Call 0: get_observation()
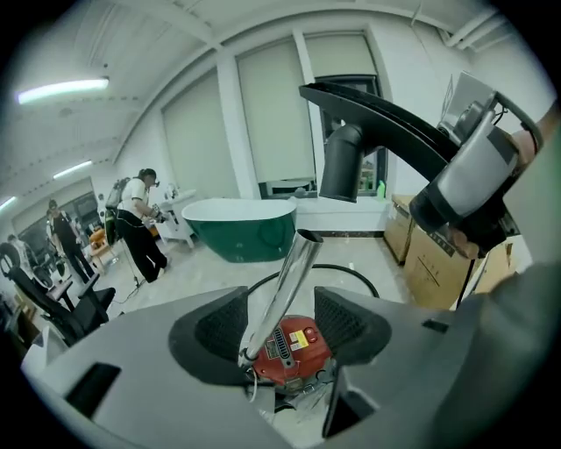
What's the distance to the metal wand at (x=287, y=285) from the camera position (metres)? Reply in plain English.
Maybe 0.15 m.
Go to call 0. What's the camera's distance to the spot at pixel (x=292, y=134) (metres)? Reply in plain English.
I'd estimate 1.35 m.
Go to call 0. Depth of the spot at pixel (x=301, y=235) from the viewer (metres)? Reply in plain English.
Maybe 0.15 m.
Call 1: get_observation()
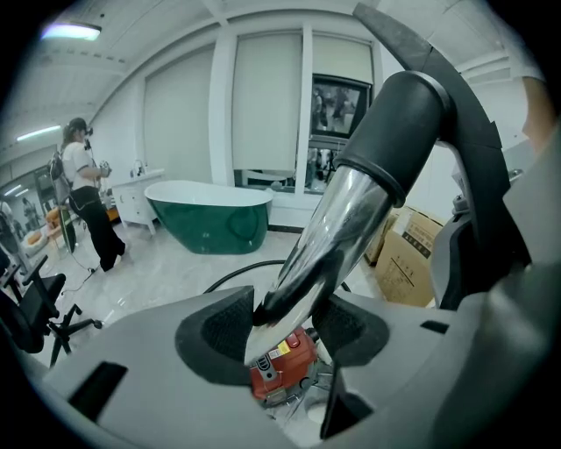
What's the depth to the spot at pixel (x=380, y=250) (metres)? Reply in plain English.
The spot at pixel (x=380, y=250) sits about 1.01 m away.
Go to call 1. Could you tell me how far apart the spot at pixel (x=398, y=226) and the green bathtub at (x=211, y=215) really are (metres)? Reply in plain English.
It's about 1.35 m.
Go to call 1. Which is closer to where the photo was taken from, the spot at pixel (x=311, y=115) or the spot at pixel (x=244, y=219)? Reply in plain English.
Going with the spot at pixel (x=244, y=219).
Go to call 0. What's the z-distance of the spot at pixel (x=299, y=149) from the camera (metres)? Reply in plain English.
Its depth is about 1.41 m.
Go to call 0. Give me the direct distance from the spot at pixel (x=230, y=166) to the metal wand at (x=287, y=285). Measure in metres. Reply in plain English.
Straight line: 1.89 m.
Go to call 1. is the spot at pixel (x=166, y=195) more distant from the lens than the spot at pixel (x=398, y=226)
yes
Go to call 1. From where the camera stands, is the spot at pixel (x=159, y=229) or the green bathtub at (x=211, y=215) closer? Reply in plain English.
The green bathtub at (x=211, y=215).
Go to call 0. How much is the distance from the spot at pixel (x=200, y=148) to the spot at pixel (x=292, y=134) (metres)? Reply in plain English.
Looks like 1.39 m.
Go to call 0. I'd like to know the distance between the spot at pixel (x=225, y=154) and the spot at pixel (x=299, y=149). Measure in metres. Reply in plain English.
1.00 m
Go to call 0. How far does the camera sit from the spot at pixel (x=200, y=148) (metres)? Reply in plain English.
Maybe 1.66 m.
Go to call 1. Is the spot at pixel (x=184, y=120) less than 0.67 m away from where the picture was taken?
no
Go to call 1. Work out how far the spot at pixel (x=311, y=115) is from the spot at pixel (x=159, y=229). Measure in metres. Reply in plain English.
2.44 m
